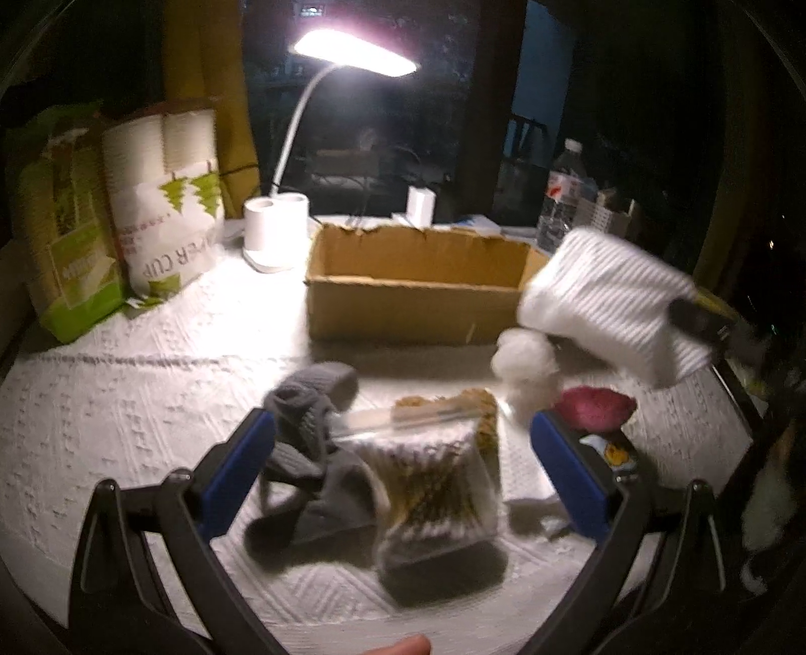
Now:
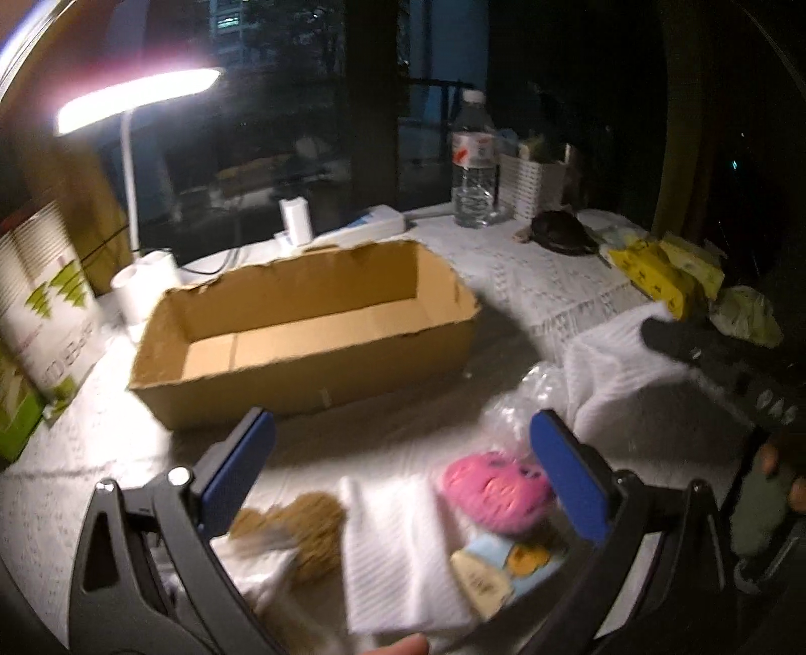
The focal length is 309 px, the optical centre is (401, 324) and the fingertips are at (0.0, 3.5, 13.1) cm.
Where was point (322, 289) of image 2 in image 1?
[453, 262]
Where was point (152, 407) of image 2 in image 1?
[316, 308]
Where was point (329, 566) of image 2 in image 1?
[490, 442]
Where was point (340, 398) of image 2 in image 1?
[479, 337]
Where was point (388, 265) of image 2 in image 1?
[505, 258]
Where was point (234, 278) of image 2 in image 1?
[390, 233]
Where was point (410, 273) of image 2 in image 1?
[519, 269]
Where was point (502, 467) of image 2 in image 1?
[601, 389]
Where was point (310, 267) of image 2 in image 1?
[452, 242]
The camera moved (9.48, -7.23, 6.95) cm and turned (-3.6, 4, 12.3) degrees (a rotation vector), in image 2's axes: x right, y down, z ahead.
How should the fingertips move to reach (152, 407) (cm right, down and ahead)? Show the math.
Match in image 1: (316, 308)
Lens distortion: too large to triangulate
Depth ≈ 16.1 cm
Right of the camera ≈ -17.7 cm
Down from the camera ≈ 5.9 cm
From the fingertips = (right, down, depth) - fingertips = (-17.7, 5.9, 16.1) - (0.0, 3.5, 13.1) = (-17.7, 2.4, 3.0) cm
Between the fingers? no
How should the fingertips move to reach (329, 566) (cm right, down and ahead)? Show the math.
Match in image 1: (490, 442)
Lens distortion: too large to triangulate
Depth ≈ 12.0 cm
Right of the camera ≈ -3.7 cm
Down from the camera ≈ 12.4 cm
From the fingertips = (right, down, depth) - fingertips = (-3.7, 12.4, 12.0) - (0.0, 3.5, 13.1) = (-3.7, 8.9, -1.1) cm
Between the fingers? no
